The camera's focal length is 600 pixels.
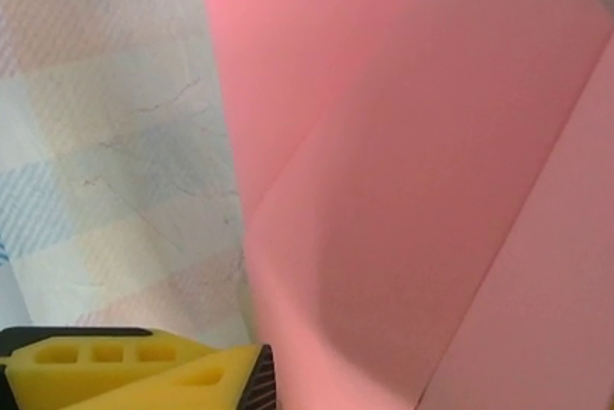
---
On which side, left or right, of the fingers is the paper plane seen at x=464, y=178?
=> Looks like right.
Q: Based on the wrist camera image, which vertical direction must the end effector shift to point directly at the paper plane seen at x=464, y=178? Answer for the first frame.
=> The gripper should go up.
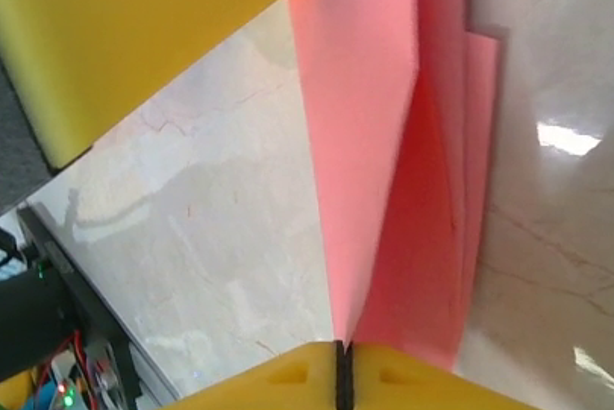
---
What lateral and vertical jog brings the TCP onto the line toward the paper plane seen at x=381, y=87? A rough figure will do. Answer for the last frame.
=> Move the gripper 1 cm right and 4 cm up.
